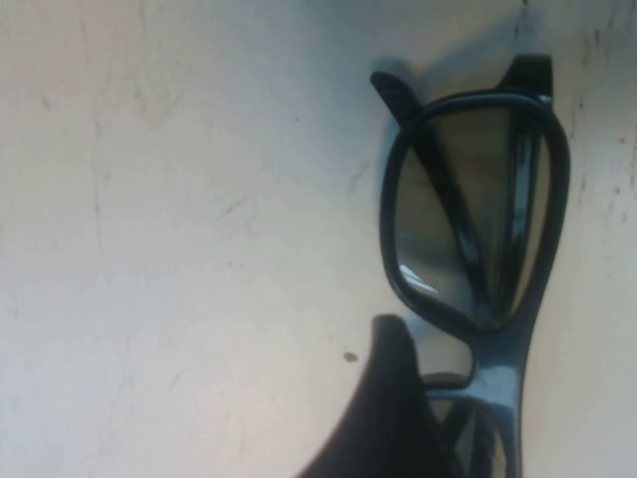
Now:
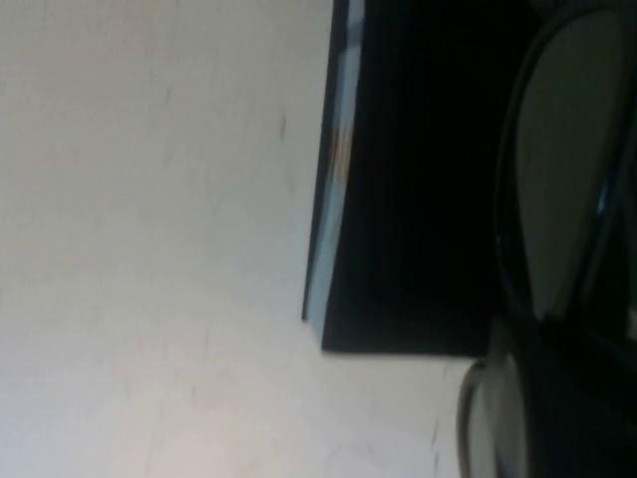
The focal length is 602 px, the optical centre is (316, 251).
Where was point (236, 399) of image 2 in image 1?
[186, 144]
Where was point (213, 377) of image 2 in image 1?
[146, 111]
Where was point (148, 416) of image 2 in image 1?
[63, 176]
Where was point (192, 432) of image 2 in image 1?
[131, 198]
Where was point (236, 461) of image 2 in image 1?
[201, 238]
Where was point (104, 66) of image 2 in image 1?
out of view
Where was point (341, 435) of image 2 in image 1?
[350, 191]
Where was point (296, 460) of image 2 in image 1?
[288, 232]
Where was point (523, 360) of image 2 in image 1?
on the gripper
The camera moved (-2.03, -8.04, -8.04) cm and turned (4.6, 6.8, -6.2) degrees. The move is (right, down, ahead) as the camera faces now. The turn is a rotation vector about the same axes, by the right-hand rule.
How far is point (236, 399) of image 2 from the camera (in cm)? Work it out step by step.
Match in image 1: (186, 144)
Lens distortion: small
Without the rotation = (186, 144) rotated by (-4.6, -6.8, 6.2) degrees = (121, 173)
Parallax in y = 173 - 399 = -226 px
Pixels from centre = 173 - 251 = -78 px
Depth = (focal length * move down - pixels from centre * move ahead) / parallax = (602 * (-8.04) - (-78) * (-8.04)) / (-226) = (-4840.08 - 627.12) / (-226) = -5467.2 / (-226) = 24.2 cm
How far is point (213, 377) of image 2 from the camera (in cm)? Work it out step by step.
Match in image 1: (146, 111)
Lens distortion: small
Without the rotation = (146, 111) rotated by (-4.6, -6.8, 6.2) degrees = (84, 135)
Parallax in y = 135 - 377 = -242 px
Pixels from centre = 135 - 251 = -116 px
Depth = (focal length * move down - pixels from centre * move ahead) / parallax = (602 * (-8.04) - (-116) * (-8.04)) / (-242) = (-4840.08 - 932.64) / (-242) = -5772.72 / (-242) = 23.9 cm
